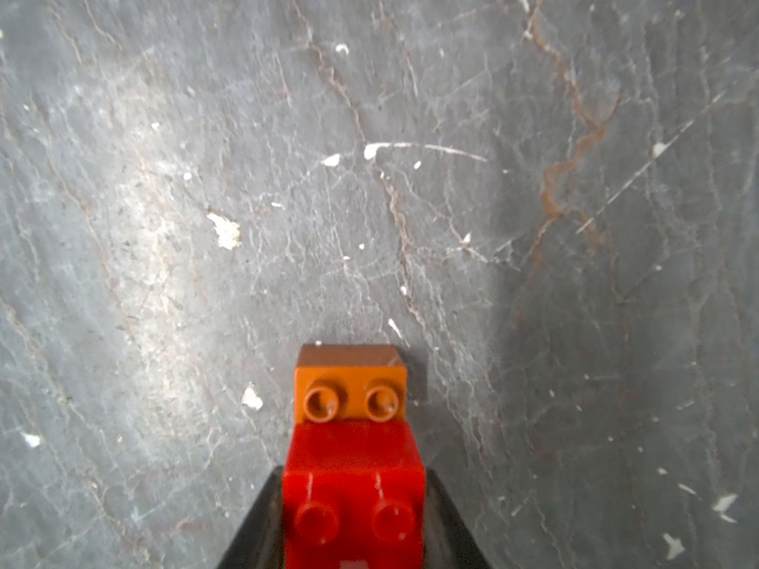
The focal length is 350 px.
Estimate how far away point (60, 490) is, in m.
0.118
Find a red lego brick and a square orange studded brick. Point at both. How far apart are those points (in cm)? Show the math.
Red lego brick: at (355, 477), depth ≈ 7.6 cm
Square orange studded brick: at (348, 379), depth ≈ 9.6 cm
Offset in the image plane ≈ 1.5 cm
Depth offset = 9.6 - 7.6 = 2.0 cm
Distance = √(offset in the image plane² + depth offset²) = √(1.5² + 2.0²) = 2.5 cm
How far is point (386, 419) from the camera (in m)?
0.092
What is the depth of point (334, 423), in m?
0.093
